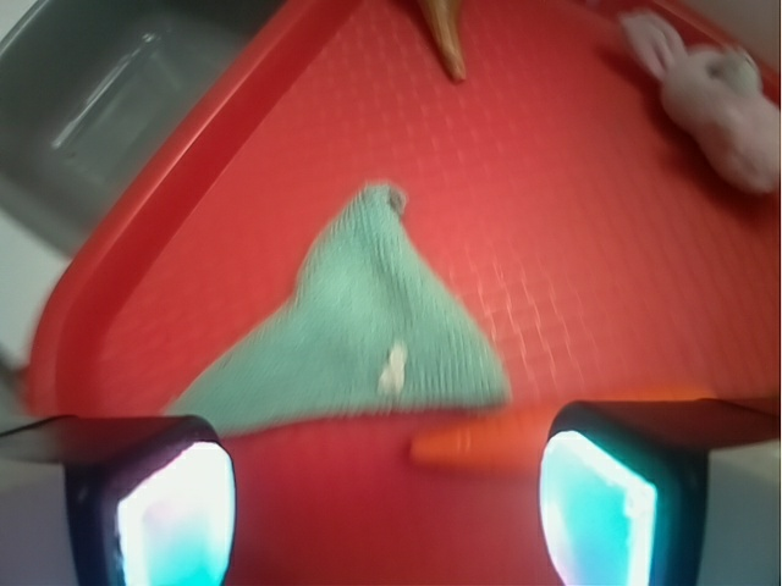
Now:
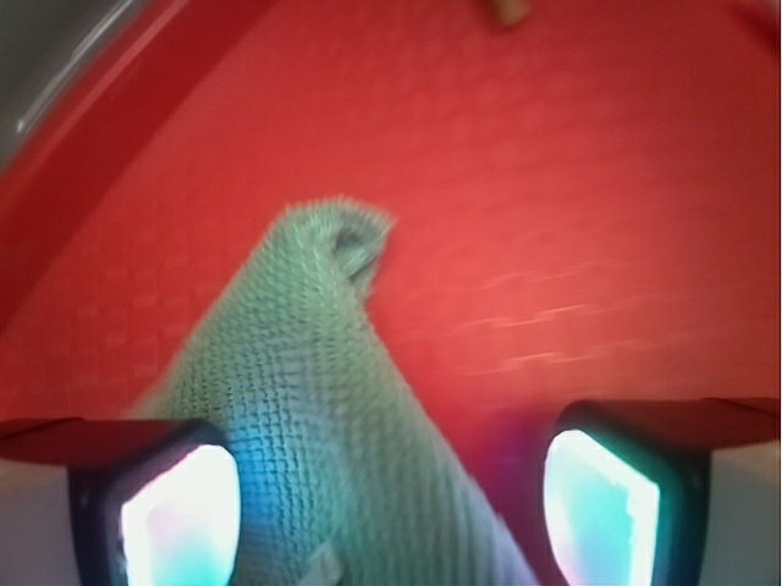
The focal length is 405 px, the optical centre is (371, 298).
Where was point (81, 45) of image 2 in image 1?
[106, 75]
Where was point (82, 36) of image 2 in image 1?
[106, 66]
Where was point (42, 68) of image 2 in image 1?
[72, 94]
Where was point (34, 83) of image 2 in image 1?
[66, 106]
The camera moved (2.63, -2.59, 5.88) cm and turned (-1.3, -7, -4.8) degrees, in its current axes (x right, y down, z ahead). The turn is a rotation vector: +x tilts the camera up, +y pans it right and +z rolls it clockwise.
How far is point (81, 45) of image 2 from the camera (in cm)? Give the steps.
Same point in image 1: (106, 75)
Lens distortion: too large to triangulate
Estimated depth ≈ 18.7 cm
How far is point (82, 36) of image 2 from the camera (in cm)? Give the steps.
Same point in image 1: (106, 66)
Lens distortion: too large to triangulate
Estimated depth ≈ 18.6 cm
